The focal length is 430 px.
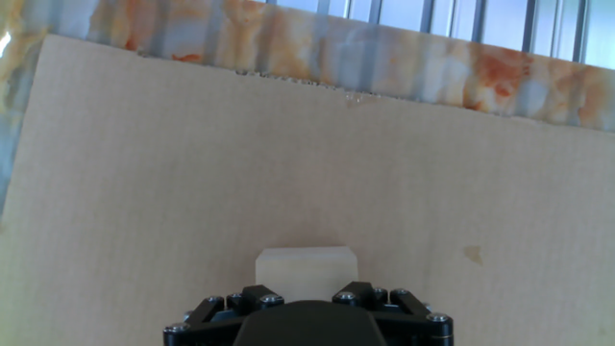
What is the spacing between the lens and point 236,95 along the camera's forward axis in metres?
0.323

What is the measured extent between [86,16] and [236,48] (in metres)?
0.116

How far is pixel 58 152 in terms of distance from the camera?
0.319 metres

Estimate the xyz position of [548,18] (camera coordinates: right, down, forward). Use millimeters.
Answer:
(182, -123, 334)

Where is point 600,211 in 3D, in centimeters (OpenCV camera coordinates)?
(21.4, 2.4, 32.3)

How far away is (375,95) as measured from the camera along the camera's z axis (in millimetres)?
325

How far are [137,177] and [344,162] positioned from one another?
0.498ft

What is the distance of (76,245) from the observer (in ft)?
1.034

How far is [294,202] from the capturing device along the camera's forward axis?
31.9cm

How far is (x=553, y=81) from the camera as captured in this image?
33.2 centimetres

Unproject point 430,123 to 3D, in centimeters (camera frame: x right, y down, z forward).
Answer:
(8.9, -4.2, 32.4)

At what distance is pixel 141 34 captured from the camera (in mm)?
329

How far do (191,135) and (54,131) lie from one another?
0.100 metres

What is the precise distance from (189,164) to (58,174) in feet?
0.313

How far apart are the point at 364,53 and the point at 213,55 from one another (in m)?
0.114

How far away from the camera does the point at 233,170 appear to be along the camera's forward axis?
1.049 ft

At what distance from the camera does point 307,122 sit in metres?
0.323

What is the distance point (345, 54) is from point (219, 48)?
0.313 ft
